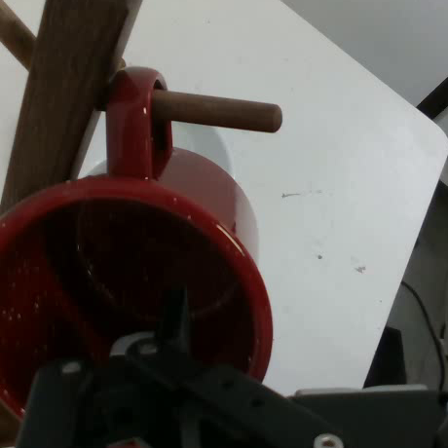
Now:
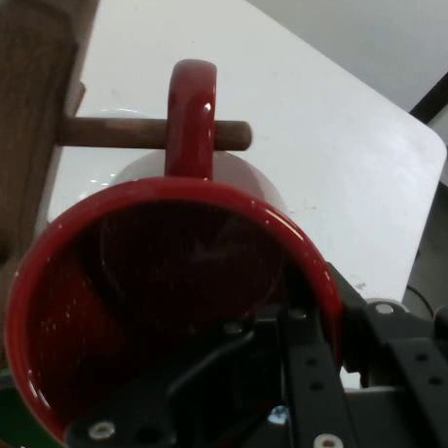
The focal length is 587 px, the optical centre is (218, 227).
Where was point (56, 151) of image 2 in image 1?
[94, 115]
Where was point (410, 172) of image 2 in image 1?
[413, 166]
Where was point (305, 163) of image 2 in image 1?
[311, 150]
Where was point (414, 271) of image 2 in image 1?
[409, 264]
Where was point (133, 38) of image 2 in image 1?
[150, 16]
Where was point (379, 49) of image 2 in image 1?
[388, 43]
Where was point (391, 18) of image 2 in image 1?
[402, 13]
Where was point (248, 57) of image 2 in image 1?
[261, 42]
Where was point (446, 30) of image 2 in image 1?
out of view
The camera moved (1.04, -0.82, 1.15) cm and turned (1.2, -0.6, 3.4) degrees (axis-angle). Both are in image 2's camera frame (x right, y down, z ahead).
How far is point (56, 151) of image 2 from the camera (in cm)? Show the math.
Same point in image 1: (94, 115)
Lens distortion: small
Corrected for the turn = (94, 115) rotated by (-1.2, 0.6, -3.4) degrees = (95, 135)
Parallax in x = 95 − 56 = 39 px
Pixels from centre = 95 − 218 = -123 px
Depth = (focal length × move right − pixels from centre × move ahead) ÷ parallax = (587 × 1.04 − (-123) × 1.15) ÷ 39 = (610.48 − (-141.45)) ÷ 39 = 751.93 ÷ 39 = 19.3 cm
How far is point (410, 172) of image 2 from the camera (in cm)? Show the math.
Same point in image 1: (413, 166)
Lens distortion: small
Corrected for the turn = (413, 166) rotated by (-1.2, 0.6, -3.4) degrees = (416, 167)
Parallax in x = 416 − 410 = 6 px, too small to triangulate
Estimated depth ≈ 71.3 cm
